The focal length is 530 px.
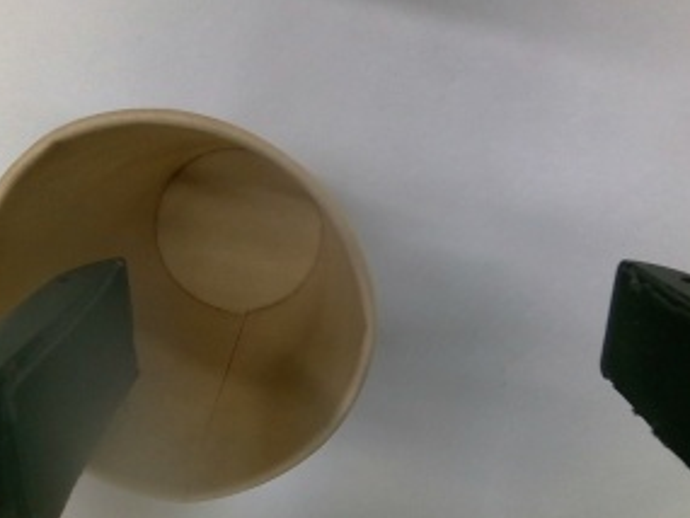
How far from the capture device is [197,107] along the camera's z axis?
0.160 metres

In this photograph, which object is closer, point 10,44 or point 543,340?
point 10,44

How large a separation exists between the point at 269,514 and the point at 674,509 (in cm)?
15.3

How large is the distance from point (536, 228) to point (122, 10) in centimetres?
14.6

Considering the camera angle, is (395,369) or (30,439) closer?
(30,439)

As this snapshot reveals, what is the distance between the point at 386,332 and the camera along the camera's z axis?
0.183m

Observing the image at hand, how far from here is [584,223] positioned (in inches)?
6.89

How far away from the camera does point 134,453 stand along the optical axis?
0.300 feet

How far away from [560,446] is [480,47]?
0.469 ft

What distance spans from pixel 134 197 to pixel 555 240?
132 millimetres

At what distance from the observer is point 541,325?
0.604 feet

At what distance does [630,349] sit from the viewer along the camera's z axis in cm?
9.2

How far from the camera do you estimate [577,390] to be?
0.191 metres

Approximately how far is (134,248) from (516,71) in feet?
0.415

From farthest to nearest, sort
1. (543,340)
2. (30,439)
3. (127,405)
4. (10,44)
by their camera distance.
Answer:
(543,340), (10,44), (127,405), (30,439)

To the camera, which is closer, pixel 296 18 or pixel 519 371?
pixel 296 18

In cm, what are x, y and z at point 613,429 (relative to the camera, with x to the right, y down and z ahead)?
(9.7, 6.2, 19.6)

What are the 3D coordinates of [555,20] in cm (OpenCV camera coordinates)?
(6.3, -7.1, 15.8)

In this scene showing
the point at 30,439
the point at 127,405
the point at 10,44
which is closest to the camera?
the point at 30,439

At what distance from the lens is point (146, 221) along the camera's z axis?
0.158 m

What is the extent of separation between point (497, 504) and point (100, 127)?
192 mm

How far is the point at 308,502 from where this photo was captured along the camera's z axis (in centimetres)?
20.0

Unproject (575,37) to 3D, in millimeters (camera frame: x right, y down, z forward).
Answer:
(69, -67, 160)
